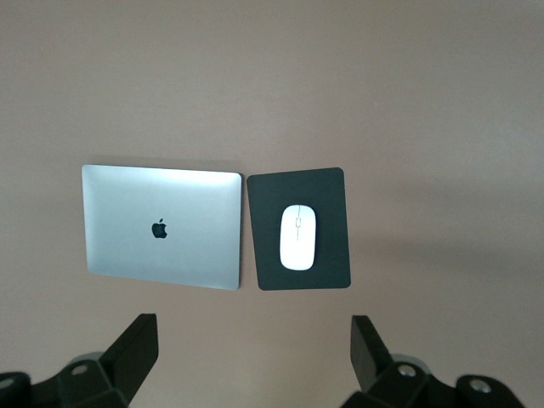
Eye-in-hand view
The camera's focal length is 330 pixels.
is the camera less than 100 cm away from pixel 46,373 yes
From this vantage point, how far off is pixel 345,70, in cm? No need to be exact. approx. 52 cm
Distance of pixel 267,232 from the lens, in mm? approx. 580 mm
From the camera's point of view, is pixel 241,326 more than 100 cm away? no
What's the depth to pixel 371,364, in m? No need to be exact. approx. 0.12 m
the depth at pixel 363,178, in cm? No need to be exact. approx. 54 cm
